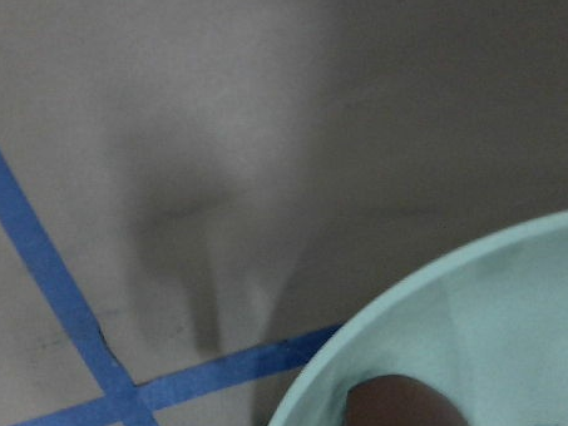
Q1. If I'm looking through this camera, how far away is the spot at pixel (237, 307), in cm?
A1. About 16 cm.

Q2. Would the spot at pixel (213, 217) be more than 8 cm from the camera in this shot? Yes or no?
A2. Yes.

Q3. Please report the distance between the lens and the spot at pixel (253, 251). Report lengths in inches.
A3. The camera is 6 in from the spot at pixel (253, 251).

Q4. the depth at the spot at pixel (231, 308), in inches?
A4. Estimated at 6 in.

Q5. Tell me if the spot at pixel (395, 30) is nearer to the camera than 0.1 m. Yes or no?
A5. No.

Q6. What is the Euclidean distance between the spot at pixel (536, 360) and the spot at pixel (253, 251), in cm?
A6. Around 8 cm, point to point.

